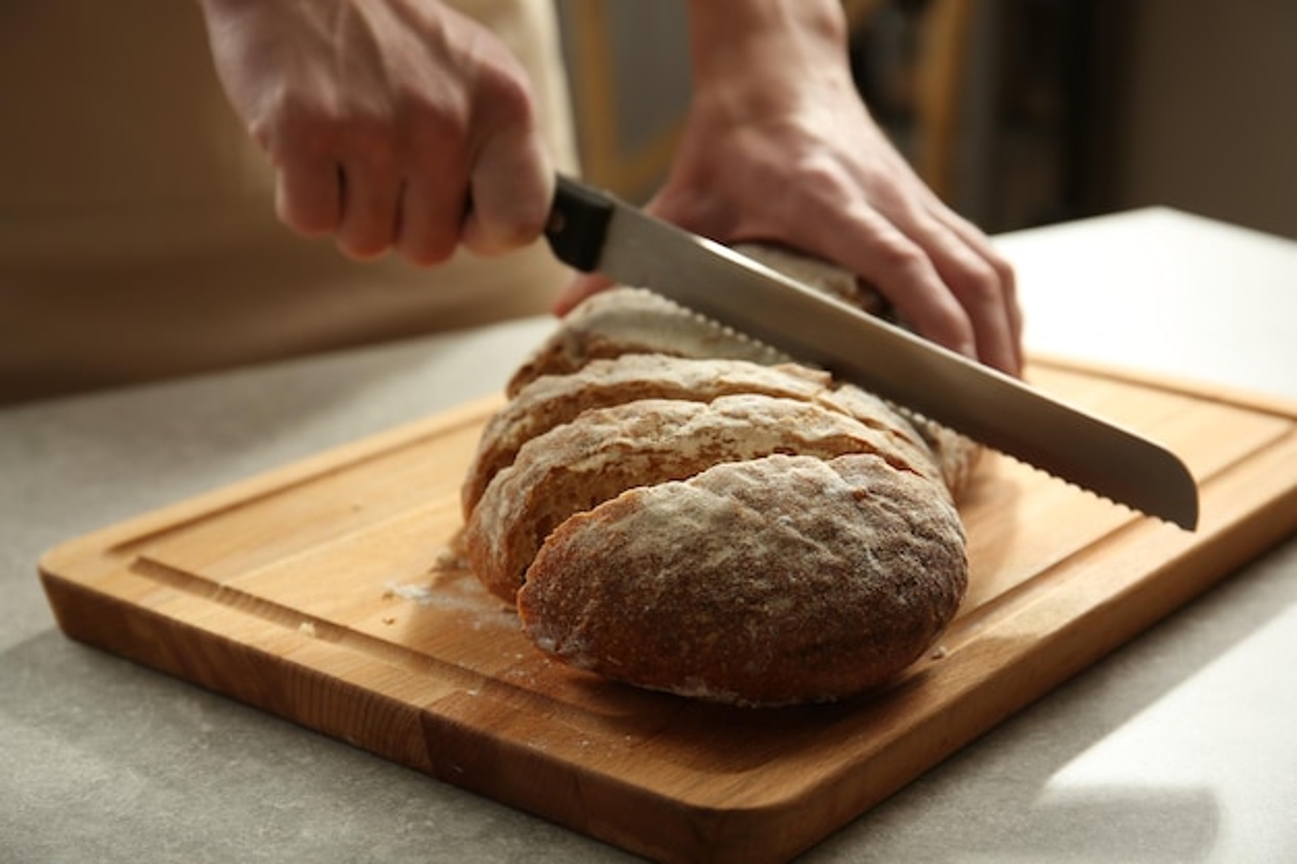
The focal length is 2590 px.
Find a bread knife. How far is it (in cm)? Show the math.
Pixel: (869, 351)
Endpoints: (552, 208), (1192, 500)
Size in the image = sqrt((1192 - 552)^2 + (500 - 208)^2) = 703 px
Real size ≈ 20.8 cm
Depth = focal length * real size / size in the image = 2590 * 20.8 / 703 = 76.6 cm
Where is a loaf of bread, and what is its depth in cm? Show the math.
Pixel: (715, 510)
Endpoints: (479, 444), (964, 585)
Size in the image = sqrt((964 - 479)^2 + (585 - 444)^2) = 505 px
Real size ≈ 13.1 cm
Depth = focal length * real size / size in the image = 2590 * 13.1 / 505 = 67.2 cm
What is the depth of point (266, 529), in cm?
80.8
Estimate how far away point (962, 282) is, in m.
0.82
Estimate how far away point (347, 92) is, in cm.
78.5
